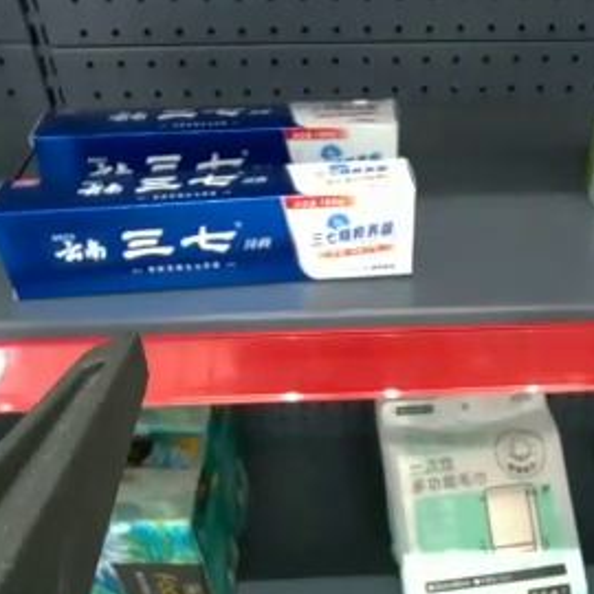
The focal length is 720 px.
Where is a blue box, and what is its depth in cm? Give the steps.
Location: (249, 225)
Opposite edges: (198, 171), (204, 286)
Span in the image = √((204 - 198)² + (286 - 171)²) = 115 px
Physical span ≈ 6.3 cm
Distance from the camera = focal length · physical span / span in the image = 720 · 6.3 / 115 = 39.4 cm
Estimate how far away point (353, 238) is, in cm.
40.7
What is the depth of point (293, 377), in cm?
39.7
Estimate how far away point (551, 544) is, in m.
0.688
